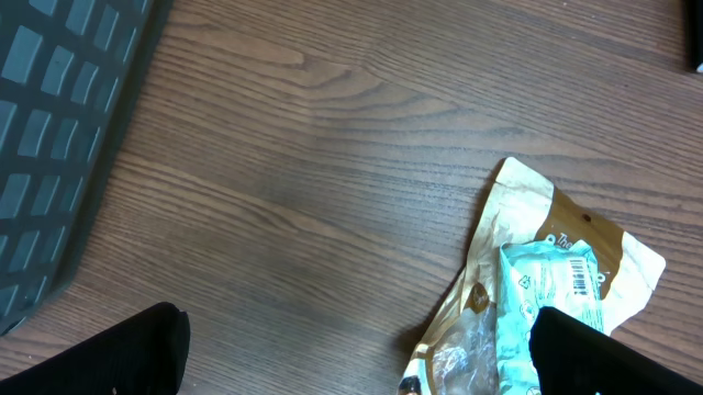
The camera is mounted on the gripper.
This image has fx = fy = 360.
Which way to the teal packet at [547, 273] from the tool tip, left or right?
Right
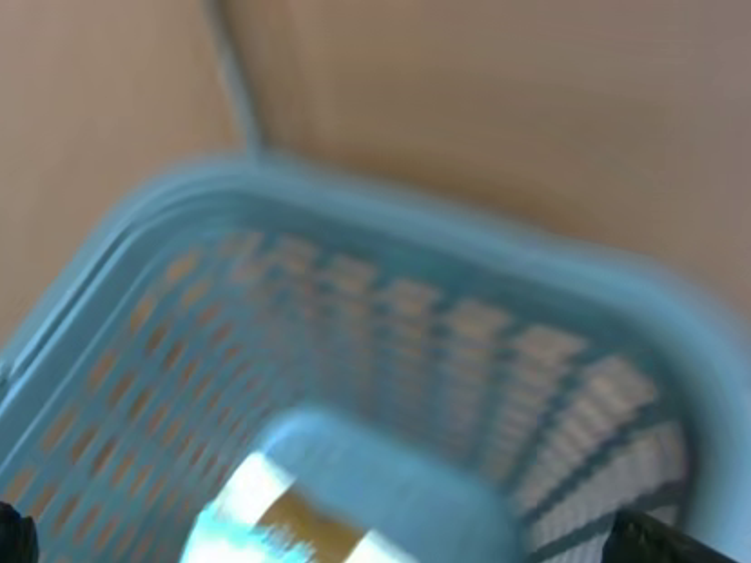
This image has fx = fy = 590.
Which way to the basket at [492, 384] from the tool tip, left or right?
Right
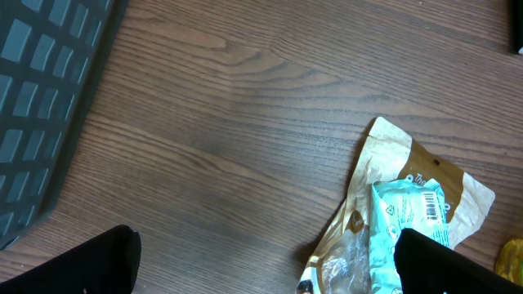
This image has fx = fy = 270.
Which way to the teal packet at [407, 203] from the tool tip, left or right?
Right
